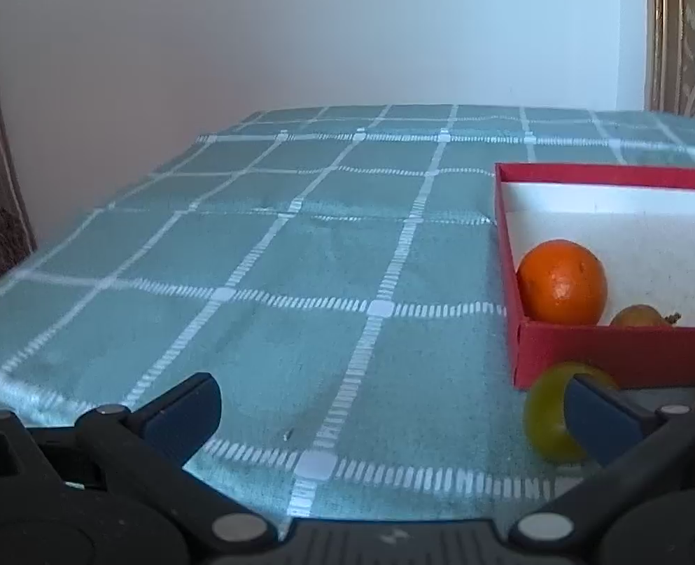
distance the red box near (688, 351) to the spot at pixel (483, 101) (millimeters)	767
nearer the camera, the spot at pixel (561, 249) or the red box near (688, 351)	red box near (688, 351)
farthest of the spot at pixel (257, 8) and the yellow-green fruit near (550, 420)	spot at pixel (257, 8)
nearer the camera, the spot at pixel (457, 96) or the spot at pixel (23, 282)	spot at pixel (23, 282)
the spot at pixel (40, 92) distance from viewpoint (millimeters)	811
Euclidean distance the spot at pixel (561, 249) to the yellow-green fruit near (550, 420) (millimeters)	81
